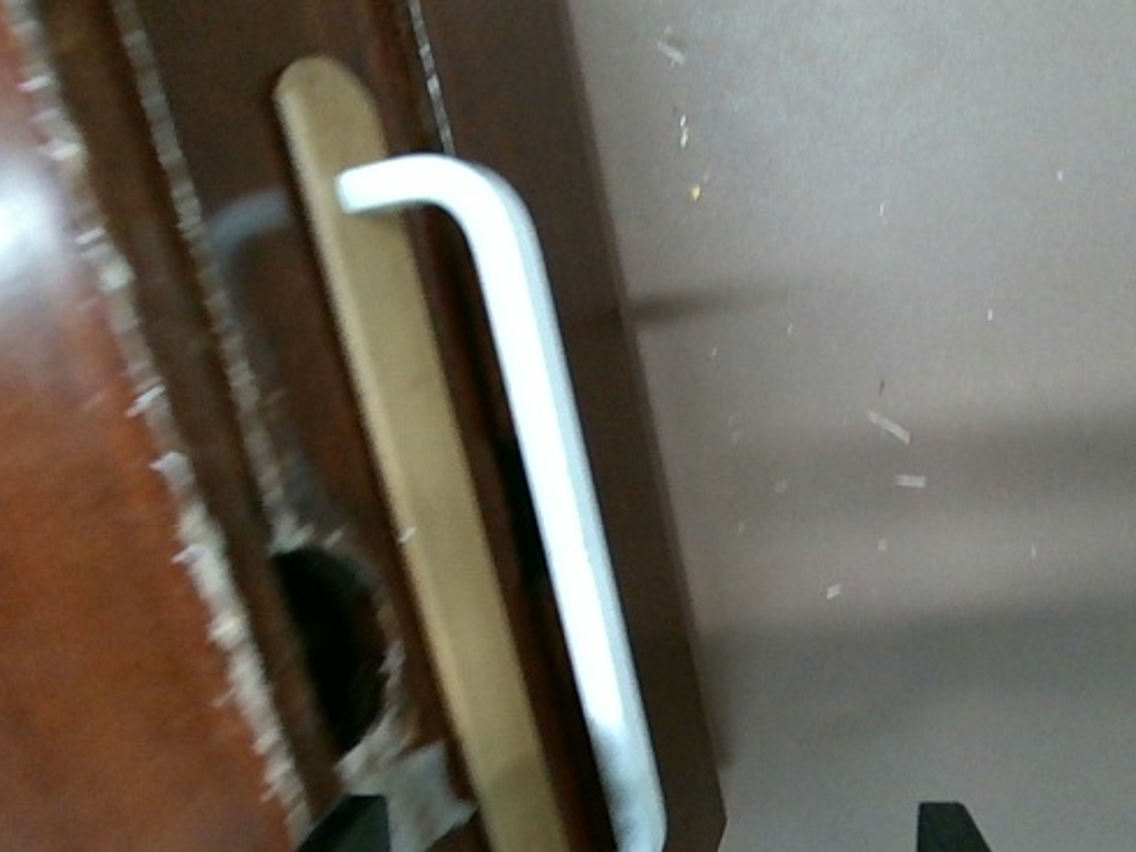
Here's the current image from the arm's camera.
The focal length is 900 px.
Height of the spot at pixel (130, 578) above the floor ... 8.2 inches
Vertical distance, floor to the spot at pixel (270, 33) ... 6.5 inches
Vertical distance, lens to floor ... 12.4 inches
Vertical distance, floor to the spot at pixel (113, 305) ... 8.1 inches
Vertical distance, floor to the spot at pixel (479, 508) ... 5.9 inches
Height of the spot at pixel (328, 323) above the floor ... 6.8 inches
